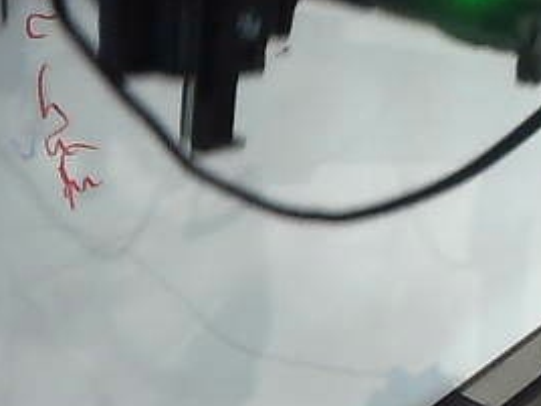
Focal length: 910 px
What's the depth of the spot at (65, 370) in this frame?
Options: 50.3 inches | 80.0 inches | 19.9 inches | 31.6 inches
19.9 inches
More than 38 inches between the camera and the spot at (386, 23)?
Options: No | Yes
No
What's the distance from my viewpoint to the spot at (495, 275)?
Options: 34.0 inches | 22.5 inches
34.0 inches
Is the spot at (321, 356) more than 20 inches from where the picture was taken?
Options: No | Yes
Yes
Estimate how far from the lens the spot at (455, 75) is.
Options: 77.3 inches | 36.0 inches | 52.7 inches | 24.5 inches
24.5 inches
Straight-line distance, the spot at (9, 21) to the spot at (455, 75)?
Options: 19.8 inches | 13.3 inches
13.3 inches
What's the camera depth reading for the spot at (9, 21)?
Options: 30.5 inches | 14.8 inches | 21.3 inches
14.8 inches
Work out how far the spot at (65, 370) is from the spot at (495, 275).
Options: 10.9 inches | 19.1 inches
19.1 inches
